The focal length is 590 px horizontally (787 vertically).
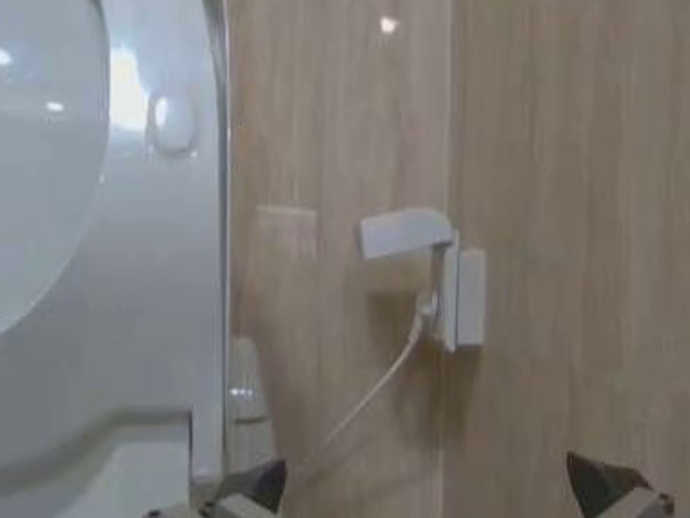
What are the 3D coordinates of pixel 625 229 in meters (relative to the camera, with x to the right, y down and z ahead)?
(0.217, -0.017, 0.434)

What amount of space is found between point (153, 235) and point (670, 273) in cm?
36.2

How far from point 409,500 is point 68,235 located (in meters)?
0.531

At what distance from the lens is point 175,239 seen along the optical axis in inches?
17.28

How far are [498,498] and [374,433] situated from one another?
0.244 m

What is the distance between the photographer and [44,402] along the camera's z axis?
0.435 m

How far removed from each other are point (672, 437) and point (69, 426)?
1.376 feet

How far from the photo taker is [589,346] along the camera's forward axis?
0.474 metres

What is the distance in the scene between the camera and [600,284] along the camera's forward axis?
46.4 centimetres

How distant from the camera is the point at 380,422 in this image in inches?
33.17

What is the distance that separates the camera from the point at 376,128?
867 mm

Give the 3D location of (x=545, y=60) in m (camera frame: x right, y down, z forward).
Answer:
(0.205, -0.150, 0.585)

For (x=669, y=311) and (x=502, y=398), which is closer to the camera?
(x=669, y=311)

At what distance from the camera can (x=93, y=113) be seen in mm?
526

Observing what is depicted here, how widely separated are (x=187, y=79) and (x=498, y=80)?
0.384m

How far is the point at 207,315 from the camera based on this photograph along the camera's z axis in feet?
1.444

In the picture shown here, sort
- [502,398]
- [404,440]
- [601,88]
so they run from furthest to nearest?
1. [404,440]
2. [502,398]
3. [601,88]

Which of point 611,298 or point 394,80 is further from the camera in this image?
point 394,80

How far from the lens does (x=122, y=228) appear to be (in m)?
0.436

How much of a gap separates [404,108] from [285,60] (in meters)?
0.175

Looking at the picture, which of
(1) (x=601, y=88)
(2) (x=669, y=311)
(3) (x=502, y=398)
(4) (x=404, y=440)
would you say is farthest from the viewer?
(4) (x=404, y=440)

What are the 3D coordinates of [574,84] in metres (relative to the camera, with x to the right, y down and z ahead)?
(0.211, -0.120, 0.524)

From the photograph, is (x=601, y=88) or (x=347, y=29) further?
(x=347, y=29)
